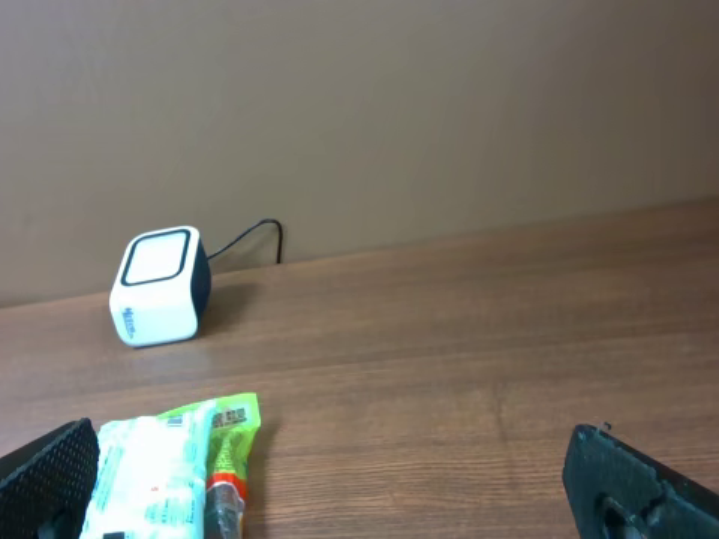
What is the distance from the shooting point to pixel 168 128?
0.568 meters

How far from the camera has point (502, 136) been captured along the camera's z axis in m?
0.572

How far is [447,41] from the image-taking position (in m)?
0.526

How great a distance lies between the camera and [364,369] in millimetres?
413

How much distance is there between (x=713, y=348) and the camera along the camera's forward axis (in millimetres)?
371

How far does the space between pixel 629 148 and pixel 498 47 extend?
19.8cm

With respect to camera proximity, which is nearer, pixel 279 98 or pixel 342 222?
pixel 279 98

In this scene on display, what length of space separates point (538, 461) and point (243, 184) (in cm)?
44.9

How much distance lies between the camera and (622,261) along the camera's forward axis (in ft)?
1.648

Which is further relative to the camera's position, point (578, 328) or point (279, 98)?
point (279, 98)

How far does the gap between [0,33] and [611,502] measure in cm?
69.6

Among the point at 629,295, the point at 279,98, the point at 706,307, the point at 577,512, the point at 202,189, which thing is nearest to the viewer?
the point at 577,512

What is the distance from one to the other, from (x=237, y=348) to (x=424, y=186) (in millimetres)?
296

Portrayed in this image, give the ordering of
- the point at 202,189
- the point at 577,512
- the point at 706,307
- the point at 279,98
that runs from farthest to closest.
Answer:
the point at 202,189 → the point at 279,98 → the point at 706,307 → the point at 577,512

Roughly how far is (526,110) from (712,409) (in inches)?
14.21

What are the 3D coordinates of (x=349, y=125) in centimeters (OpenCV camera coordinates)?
(-1.2, -16.8, 56.6)

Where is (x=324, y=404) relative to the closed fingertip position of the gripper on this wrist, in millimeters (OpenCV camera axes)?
(-22, 72, 287)

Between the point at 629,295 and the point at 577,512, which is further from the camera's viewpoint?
the point at 629,295

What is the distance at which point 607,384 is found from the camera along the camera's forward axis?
1.164ft

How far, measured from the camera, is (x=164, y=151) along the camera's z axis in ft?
1.905

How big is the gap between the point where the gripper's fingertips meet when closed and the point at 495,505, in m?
0.230

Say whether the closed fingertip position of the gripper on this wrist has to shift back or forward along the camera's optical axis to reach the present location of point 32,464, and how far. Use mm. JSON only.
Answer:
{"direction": "back", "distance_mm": 23}

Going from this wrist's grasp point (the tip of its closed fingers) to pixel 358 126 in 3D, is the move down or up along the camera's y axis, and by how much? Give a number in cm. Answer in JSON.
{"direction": "up", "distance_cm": 20.1}

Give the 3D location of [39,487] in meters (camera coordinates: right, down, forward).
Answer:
(-0.051, 0.034, 0.073)

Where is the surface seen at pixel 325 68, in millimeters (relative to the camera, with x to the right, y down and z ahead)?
(-38, -224, 538)

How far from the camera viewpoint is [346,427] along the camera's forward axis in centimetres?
35.7

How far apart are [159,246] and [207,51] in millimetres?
225
